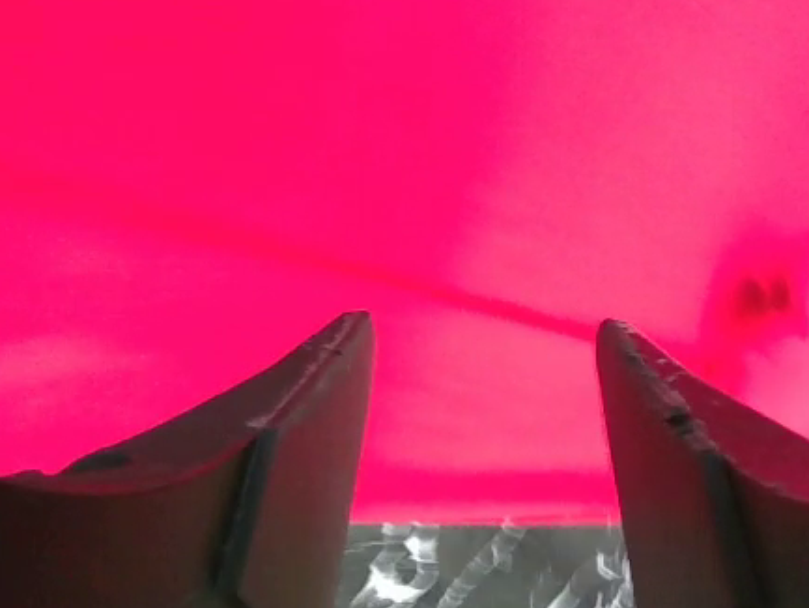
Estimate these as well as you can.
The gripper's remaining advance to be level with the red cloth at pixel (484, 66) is 137 millimetres.
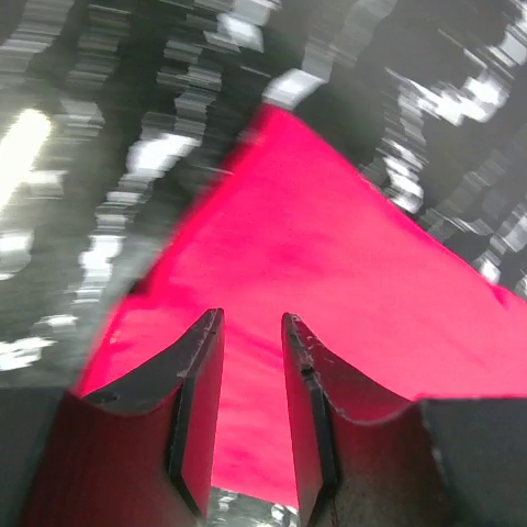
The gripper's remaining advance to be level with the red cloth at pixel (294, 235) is 87 millimetres.
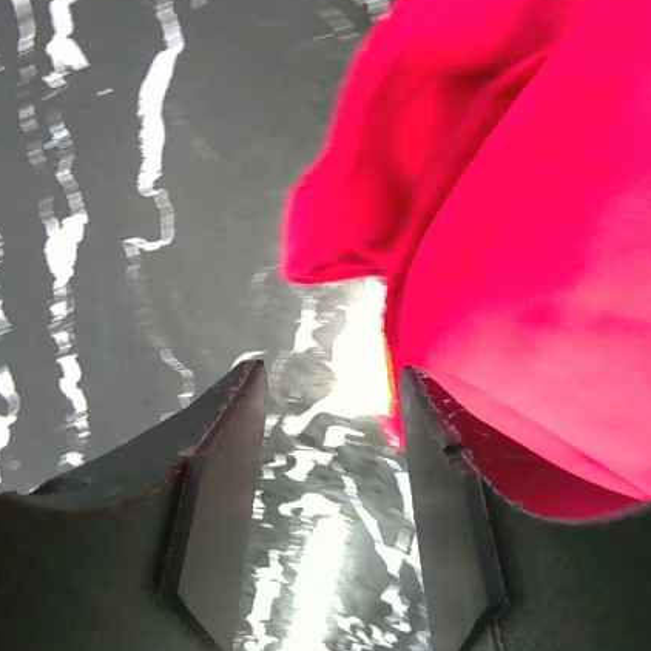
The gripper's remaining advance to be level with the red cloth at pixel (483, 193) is 46 millimetres.
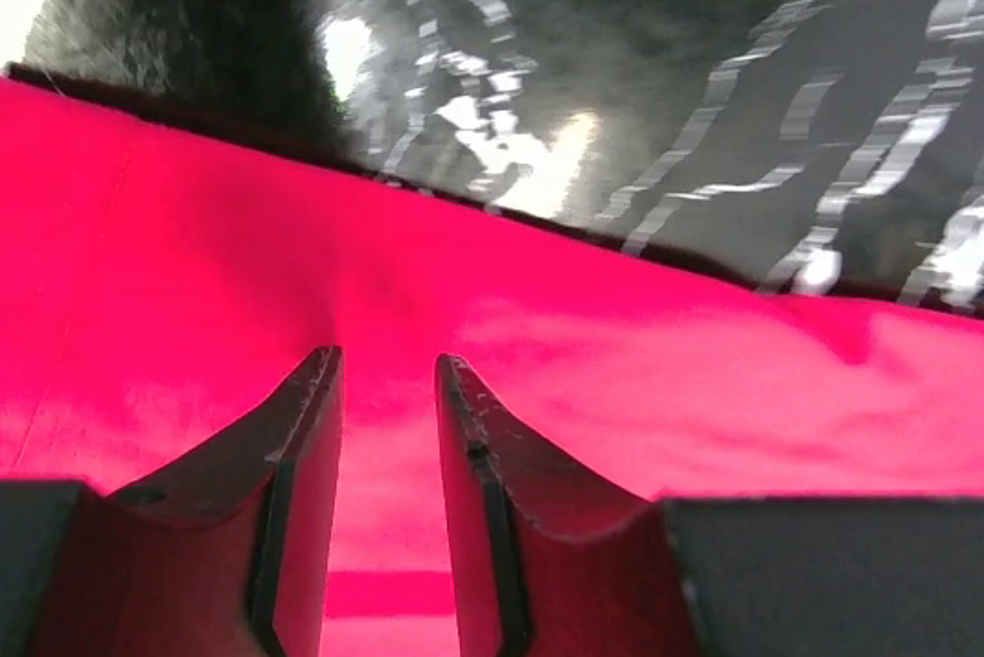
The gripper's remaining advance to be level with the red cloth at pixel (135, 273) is 6 millimetres.
